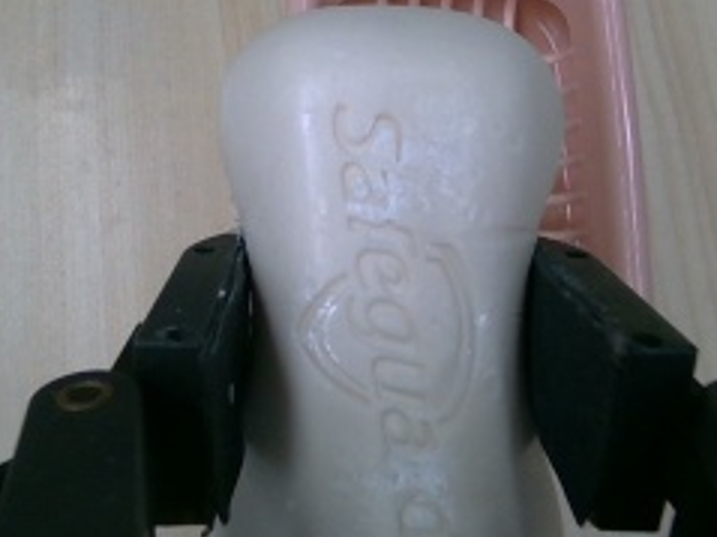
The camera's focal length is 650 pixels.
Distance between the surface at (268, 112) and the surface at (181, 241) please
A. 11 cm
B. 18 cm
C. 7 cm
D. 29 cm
A. 11 cm

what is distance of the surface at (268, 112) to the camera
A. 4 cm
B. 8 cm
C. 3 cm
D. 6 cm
B. 8 cm

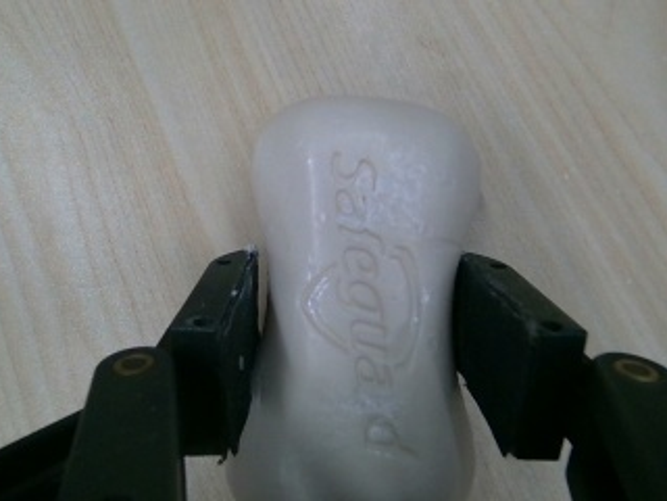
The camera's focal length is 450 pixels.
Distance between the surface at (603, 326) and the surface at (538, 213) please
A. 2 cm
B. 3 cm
B. 3 cm

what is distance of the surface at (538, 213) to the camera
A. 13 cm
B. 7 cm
A. 13 cm

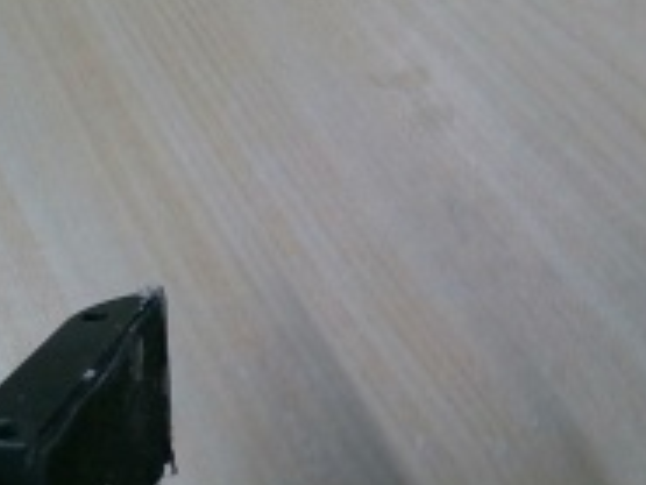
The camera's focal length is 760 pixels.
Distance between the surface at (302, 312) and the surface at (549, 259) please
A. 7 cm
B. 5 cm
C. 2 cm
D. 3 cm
B. 5 cm

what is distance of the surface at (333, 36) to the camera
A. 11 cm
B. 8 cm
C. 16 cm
C. 16 cm

